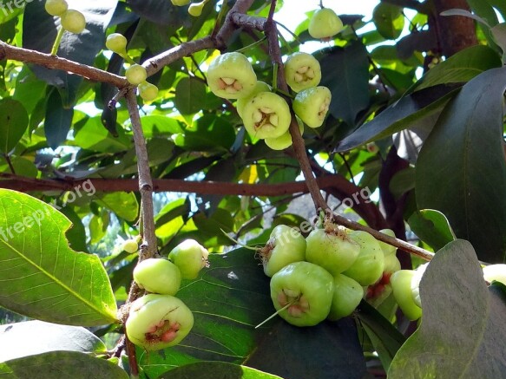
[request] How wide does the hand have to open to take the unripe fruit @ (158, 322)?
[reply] Close to 4.0 cm.
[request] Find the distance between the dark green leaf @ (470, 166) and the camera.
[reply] The depth is 76.2 cm.
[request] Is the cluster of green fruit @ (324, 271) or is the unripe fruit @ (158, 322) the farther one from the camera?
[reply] The farther one is the cluster of green fruit.
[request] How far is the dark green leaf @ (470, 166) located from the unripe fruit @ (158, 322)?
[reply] They're about 29.3 cm apart.
